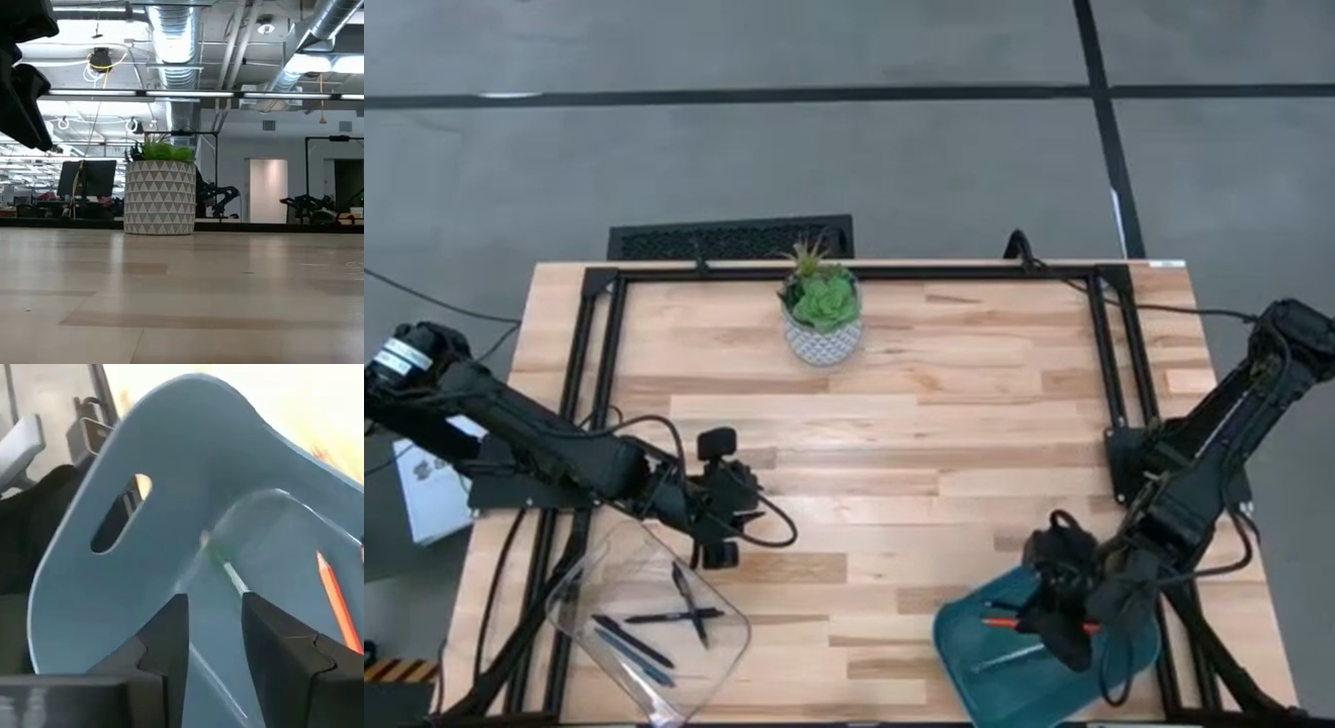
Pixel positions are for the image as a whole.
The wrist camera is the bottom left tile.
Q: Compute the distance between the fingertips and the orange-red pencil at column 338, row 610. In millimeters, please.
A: It measures 124 mm.
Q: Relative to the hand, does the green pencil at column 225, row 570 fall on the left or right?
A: Right, no doubt.
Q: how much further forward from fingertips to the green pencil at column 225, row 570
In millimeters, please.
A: Estimated 137 mm.
